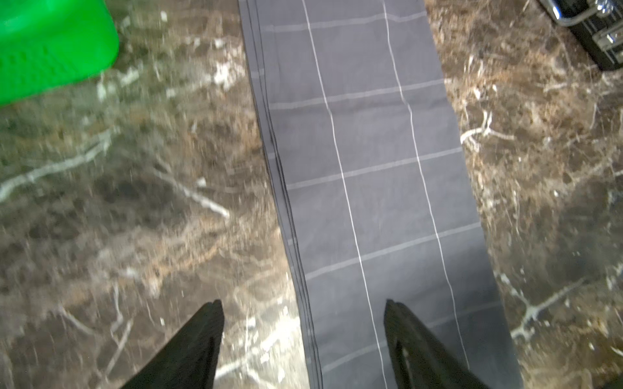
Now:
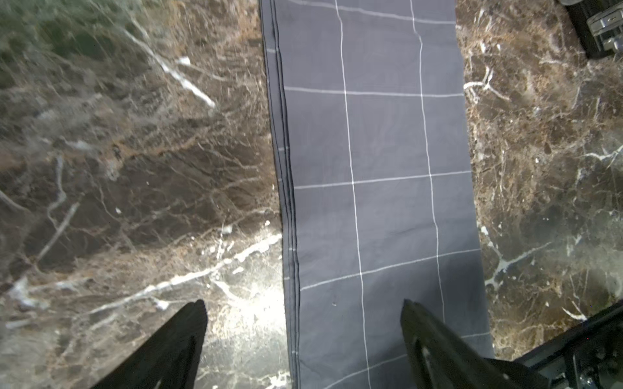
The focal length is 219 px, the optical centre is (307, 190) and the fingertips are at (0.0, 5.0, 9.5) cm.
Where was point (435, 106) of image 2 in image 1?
[433, 166]
